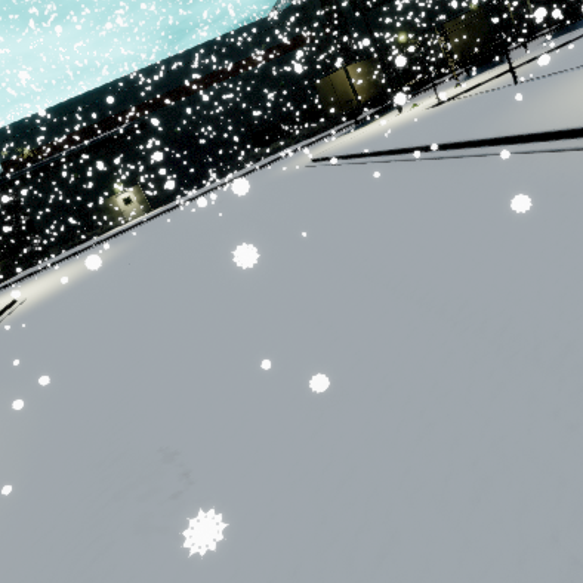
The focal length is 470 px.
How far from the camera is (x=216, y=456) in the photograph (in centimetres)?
444

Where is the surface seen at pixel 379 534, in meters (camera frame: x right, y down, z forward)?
(0.51, 1.41, 3.05)

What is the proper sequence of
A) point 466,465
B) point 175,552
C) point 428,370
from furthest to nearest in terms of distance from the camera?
1. point 428,370
2. point 175,552
3. point 466,465

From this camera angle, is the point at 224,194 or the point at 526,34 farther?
the point at 526,34

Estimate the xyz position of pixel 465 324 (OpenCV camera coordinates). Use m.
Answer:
(1.64, 0.28, 4.66)

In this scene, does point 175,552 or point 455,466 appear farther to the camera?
point 175,552

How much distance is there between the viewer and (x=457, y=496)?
3051 mm

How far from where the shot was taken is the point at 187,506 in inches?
157

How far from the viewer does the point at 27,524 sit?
471 cm

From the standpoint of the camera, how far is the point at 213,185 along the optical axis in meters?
35.8

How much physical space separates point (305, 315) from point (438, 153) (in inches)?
308

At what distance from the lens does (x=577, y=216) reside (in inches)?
225

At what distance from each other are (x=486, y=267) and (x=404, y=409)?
2.39 m

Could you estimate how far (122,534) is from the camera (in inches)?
158

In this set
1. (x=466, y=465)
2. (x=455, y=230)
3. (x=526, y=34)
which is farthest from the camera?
(x=526, y=34)

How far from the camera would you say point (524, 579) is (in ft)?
8.25

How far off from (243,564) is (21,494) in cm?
332

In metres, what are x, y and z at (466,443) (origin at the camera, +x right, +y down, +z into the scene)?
(1.16, 0.99, 3.40)

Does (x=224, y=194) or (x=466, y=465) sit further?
(x=224, y=194)

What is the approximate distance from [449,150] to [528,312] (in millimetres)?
8649

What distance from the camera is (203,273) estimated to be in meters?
11.3

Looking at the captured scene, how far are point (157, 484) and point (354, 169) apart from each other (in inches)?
530

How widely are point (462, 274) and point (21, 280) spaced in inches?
1327
